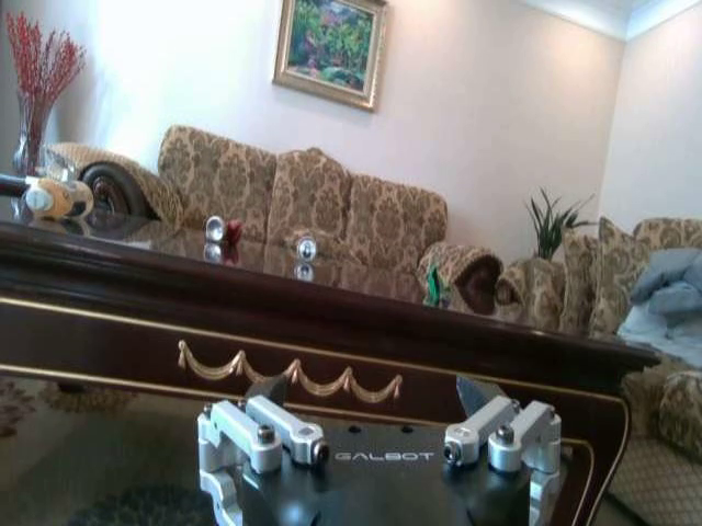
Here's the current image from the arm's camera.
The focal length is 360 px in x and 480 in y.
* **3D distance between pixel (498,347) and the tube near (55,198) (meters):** 0.95
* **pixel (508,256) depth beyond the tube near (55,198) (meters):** 2.39
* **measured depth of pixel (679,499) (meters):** 1.10
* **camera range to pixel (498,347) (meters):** 0.79
